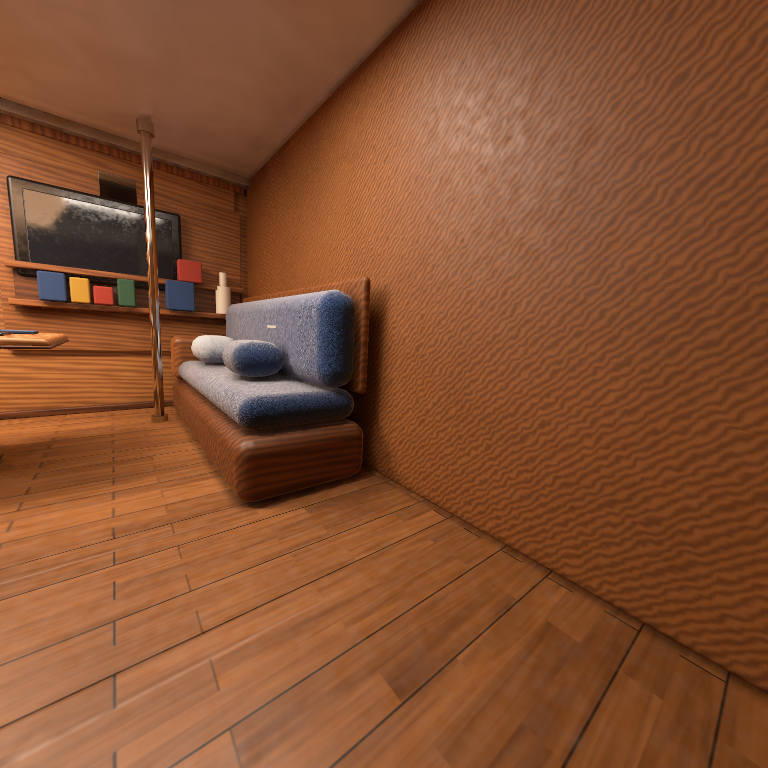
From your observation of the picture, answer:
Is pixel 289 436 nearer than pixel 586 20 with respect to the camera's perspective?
No

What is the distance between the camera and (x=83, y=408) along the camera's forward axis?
290.3cm

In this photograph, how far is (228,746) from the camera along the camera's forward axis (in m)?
0.650

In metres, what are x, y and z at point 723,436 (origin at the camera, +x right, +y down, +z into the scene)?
(0.851, 0.132, 0.828)

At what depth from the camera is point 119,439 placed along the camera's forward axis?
231.4cm

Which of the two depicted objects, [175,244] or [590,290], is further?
[175,244]

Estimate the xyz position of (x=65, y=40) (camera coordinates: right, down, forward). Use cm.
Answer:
(-177.7, -191.6, 184.3)

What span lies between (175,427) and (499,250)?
8.754ft

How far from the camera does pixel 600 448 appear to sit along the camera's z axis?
3.419 feet

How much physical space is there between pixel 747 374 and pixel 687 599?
619 millimetres

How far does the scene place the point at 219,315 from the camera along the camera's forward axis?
338.2cm

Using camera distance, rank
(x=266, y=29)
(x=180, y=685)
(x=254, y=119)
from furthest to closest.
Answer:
(x=254, y=119)
(x=266, y=29)
(x=180, y=685)

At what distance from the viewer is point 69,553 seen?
3.814 ft

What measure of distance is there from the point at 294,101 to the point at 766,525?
10.094 ft

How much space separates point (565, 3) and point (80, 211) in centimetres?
341.1

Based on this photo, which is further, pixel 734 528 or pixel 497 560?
pixel 497 560

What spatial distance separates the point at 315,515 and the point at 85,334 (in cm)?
283.1

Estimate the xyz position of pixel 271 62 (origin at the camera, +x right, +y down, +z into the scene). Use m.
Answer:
(-0.655, -1.871, 1.922)

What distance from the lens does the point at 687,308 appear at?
86.7 cm

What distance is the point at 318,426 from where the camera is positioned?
1751mm

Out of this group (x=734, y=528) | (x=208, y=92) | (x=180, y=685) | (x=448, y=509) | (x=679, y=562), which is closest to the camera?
(x=180, y=685)

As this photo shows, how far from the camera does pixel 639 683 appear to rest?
0.813 meters

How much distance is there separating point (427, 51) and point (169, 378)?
330.8 cm
